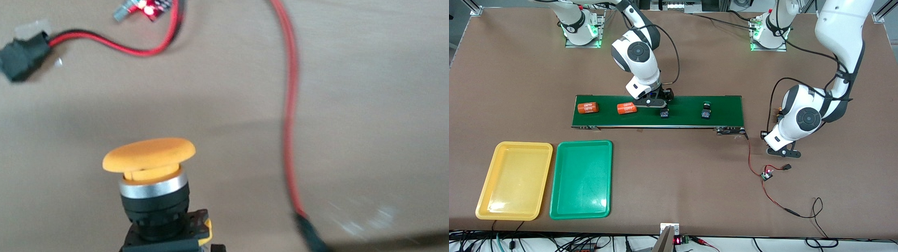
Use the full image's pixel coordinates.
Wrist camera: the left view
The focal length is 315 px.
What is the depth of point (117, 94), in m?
0.209
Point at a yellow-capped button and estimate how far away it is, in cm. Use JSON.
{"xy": [151, 159], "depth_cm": 12.9}
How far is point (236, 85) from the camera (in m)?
0.203
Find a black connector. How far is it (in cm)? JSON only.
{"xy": [20, 56], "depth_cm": 19.4}
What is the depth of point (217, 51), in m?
0.198
